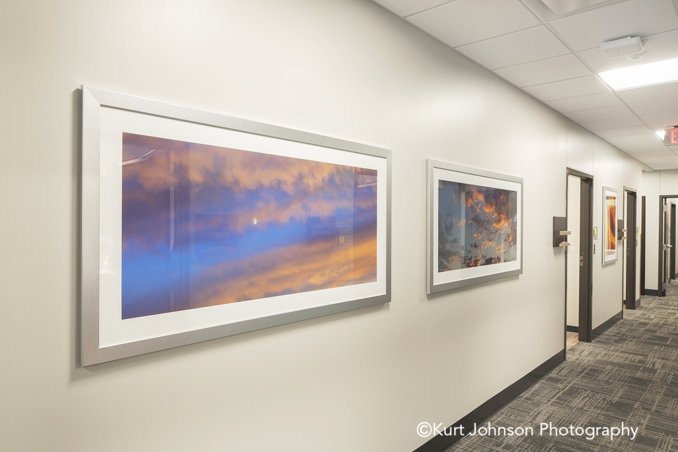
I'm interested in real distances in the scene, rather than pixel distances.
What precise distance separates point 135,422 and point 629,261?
7334 mm

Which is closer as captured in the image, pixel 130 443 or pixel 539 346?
pixel 130 443

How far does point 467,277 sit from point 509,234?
650 mm

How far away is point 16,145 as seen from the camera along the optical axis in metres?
0.97

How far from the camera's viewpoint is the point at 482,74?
271cm

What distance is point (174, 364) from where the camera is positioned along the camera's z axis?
1238 mm

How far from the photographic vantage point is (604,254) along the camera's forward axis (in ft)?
16.4

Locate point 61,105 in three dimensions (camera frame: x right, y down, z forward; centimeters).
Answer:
(-69, -30, 104)

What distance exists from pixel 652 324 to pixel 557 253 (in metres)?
2.87

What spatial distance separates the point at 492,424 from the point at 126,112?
2.72 metres

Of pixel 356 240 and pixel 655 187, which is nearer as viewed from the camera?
pixel 356 240

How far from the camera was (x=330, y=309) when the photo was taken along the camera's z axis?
5.49 feet

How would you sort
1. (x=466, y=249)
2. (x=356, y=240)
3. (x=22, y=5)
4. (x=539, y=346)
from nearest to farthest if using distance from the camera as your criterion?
(x=22, y=5) < (x=356, y=240) < (x=466, y=249) < (x=539, y=346)

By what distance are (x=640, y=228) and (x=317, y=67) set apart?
771cm

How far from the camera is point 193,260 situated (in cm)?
126

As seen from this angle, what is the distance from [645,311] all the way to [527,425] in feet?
16.5

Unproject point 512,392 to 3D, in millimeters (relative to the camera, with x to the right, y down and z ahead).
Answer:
(1280, 1232, 3066)

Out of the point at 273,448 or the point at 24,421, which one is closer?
the point at 24,421

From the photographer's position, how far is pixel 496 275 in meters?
2.80

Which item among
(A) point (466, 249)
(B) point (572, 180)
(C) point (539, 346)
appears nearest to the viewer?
(A) point (466, 249)

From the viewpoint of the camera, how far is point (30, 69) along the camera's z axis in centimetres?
99

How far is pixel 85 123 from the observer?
1.05 metres

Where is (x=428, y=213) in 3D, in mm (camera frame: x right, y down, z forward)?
(480, -69, 2221)
